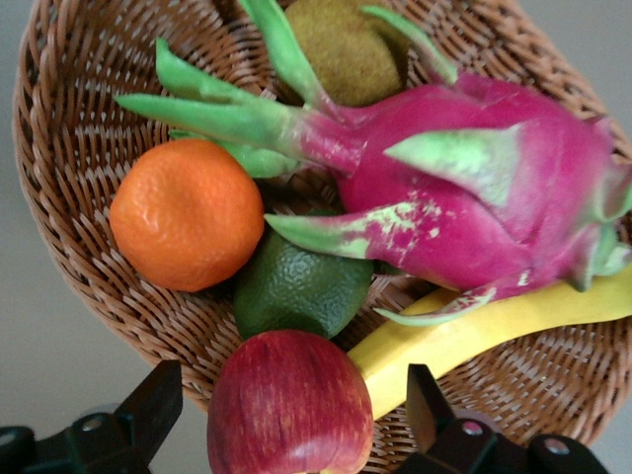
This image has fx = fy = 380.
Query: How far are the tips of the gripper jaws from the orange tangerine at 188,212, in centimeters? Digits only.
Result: 8.6
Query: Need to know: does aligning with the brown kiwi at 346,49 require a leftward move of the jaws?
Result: Nope
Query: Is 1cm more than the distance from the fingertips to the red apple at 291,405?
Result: Nope
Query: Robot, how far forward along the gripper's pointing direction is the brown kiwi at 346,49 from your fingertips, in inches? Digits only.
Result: 0.9
